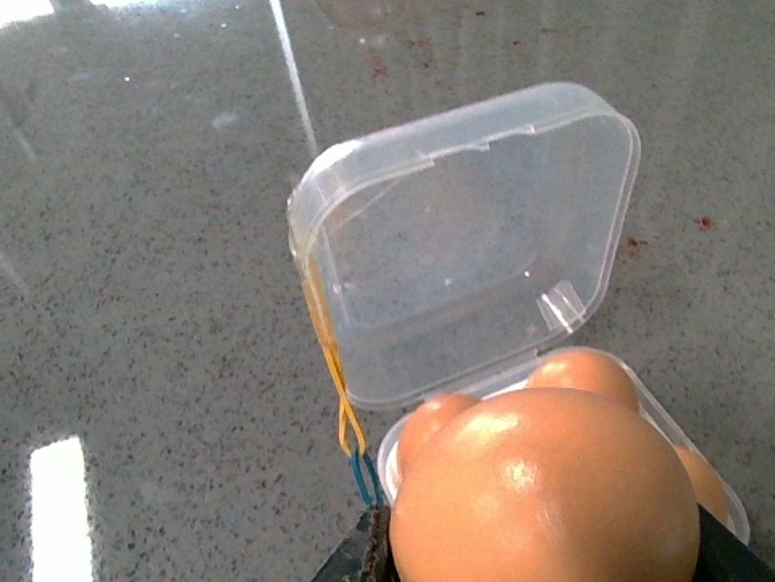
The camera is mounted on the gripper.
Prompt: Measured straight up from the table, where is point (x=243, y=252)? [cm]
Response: 0.0 cm.

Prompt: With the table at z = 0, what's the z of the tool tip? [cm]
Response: 12.7 cm.

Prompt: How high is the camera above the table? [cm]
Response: 21.8 cm.

